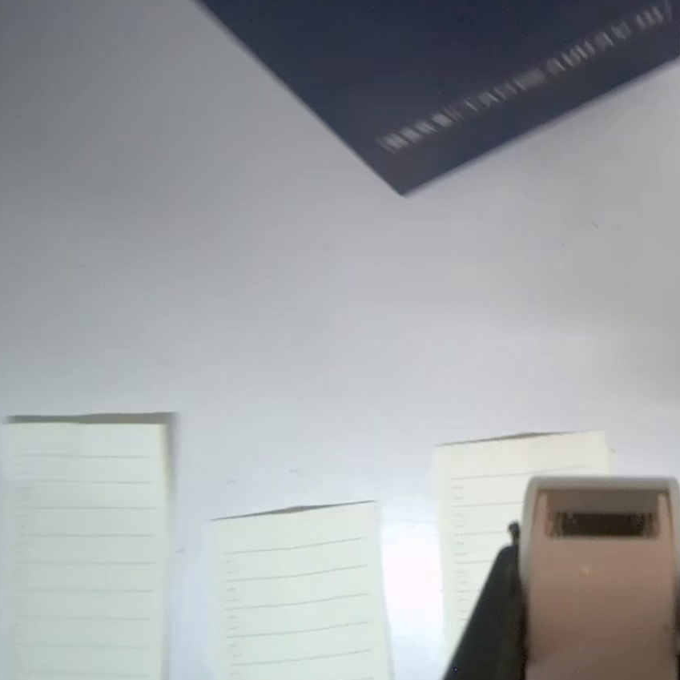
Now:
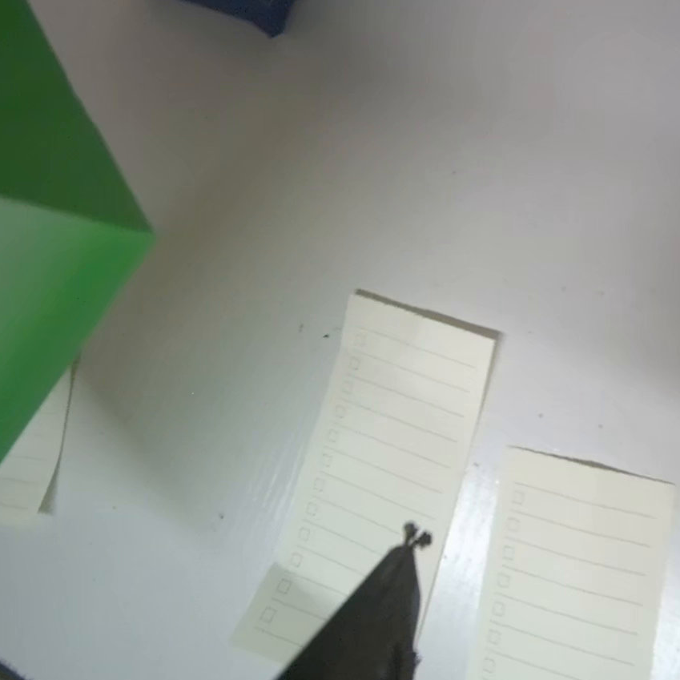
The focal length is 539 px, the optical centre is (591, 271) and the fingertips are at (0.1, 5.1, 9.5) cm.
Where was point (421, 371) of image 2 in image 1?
[96, 479]
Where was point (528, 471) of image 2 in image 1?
[233, 538]
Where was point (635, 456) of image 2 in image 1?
[333, 487]
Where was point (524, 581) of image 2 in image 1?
[254, 643]
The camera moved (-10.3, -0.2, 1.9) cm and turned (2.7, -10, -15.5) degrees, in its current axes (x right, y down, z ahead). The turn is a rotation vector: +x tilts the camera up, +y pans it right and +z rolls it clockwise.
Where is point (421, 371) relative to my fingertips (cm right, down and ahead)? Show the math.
In image 1: (96, 479)
Lens distortion: small
Without the rotation = (96, 479) rotated by (-2.7, 10, 15.5) degrees = (207, 366)
Disparity in x = 207 - 421 = -214 px
Pixels from centre = 207 - 591 = -384 px
Depth = (focal length · move right - pixels from centre · move ahead) / disparity = (539 · (-10.3) - (-384) · 1.9) / (-214) = (-5551.7 - (-729.6)) / (-214) = -4822.1 / (-214) = 22.5 cm
Right of the camera ≈ -7.1 cm
Down from the camera ≈ 3.9 cm
Offset = (right, down, depth) - fingertips = (-7.1, 3.9, 22.5) - (0.1, 5.1, 9.5) = (-7.2, -1.2, 13.0) cm
Between the fingers? no
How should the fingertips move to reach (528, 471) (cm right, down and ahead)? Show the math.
In image 1: (233, 538)
Lens distortion: small
Without the rotation = (233, 538) rotated by (-2.7, 10, 15.5) degrees = (295, 455)
Disparity in x = 295 - 528 = -233 px
Pixels from centre = 295 - 591 = -296 px
Depth = (focal length · move right - pixels from centre · move ahead) / disparity = (539 · (-10.3) - (-296) · 1.9) / (-233) = (-5551.7 - (-562.4)) / (-233) = -4989.3 / (-233) = 21.4 cm
Right of the camera ≈ -2.5 cm
Down from the camera ≈ 7.4 cm
Offset = (right, down, depth) - fingertips = (-2.5, 7.4, 21.4) - (0.1, 5.1, 9.5) = (-2.6, 2.3, 11.9) cm
Between the fingers? no
